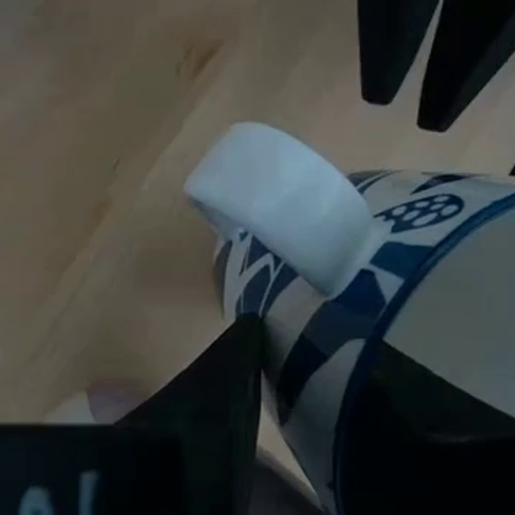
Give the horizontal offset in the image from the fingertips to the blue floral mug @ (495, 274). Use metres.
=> right by 0.051
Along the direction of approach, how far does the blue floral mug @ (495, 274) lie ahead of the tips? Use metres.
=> 0.015
